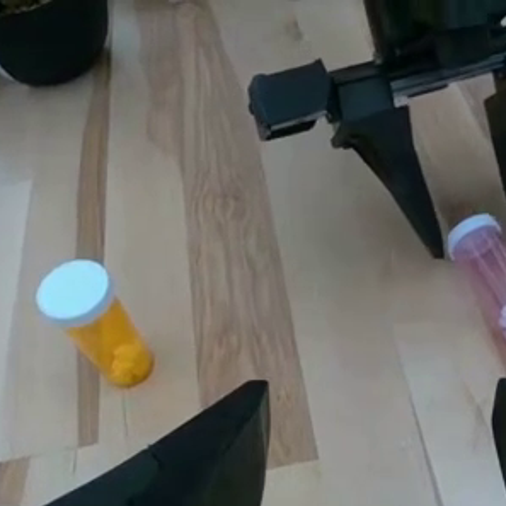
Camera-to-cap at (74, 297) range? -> 199 millimetres
